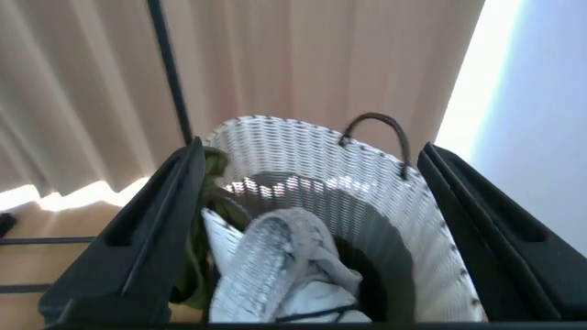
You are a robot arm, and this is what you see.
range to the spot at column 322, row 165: 61 cm
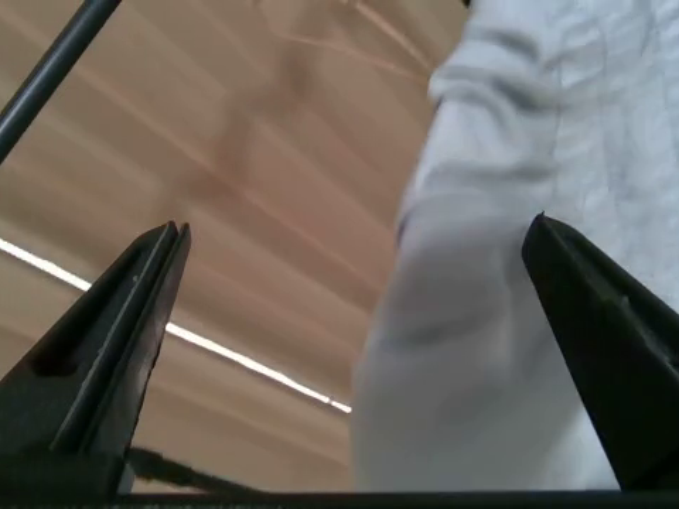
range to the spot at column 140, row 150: 70 cm
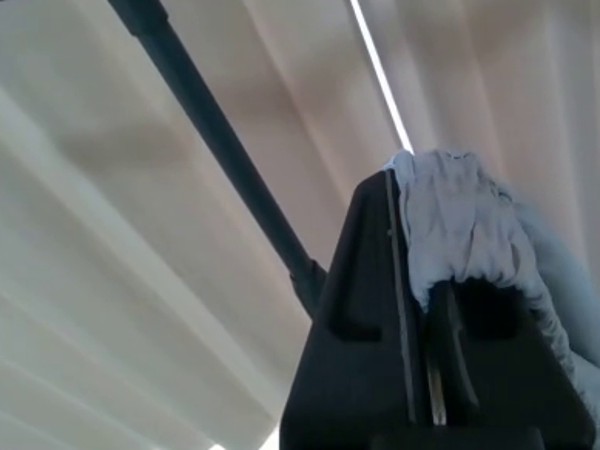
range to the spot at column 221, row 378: 105 cm
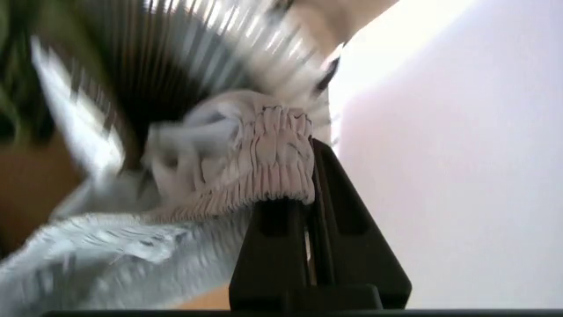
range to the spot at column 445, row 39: 65 cm
